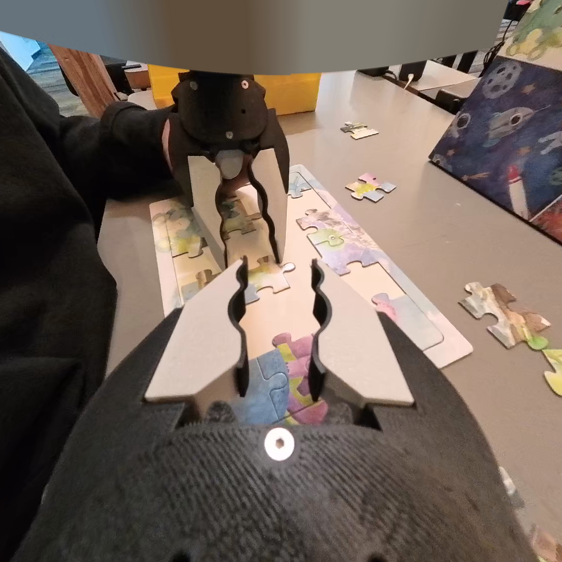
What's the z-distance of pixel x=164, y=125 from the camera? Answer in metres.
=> 0.254 metres.
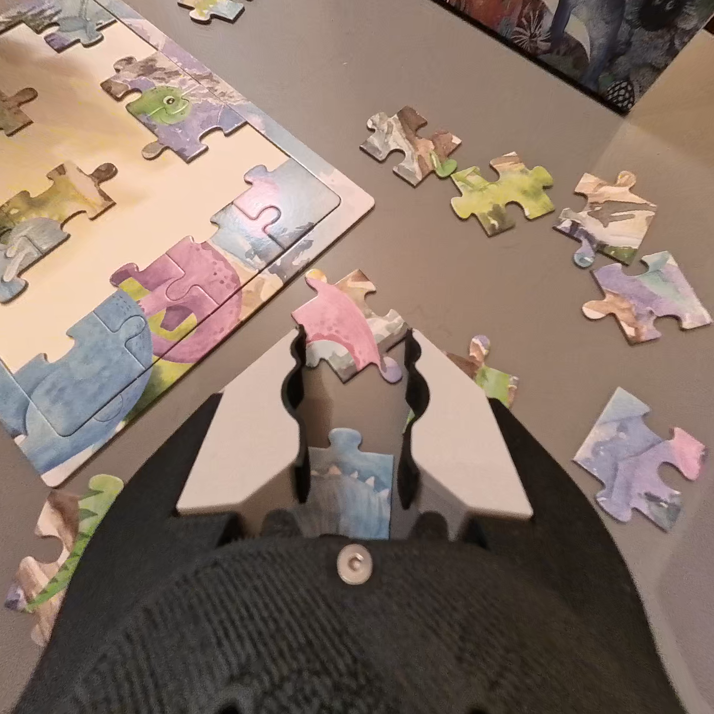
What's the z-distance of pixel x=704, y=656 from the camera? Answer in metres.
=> 0.120 metres.
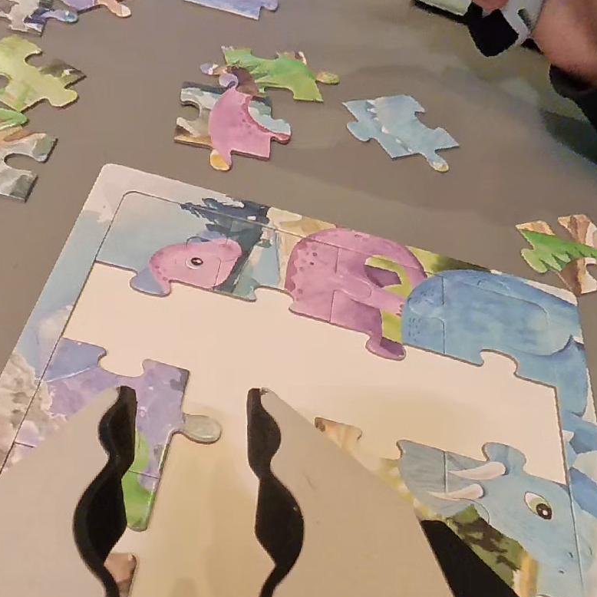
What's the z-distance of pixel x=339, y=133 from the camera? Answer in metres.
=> 0.351 metres.
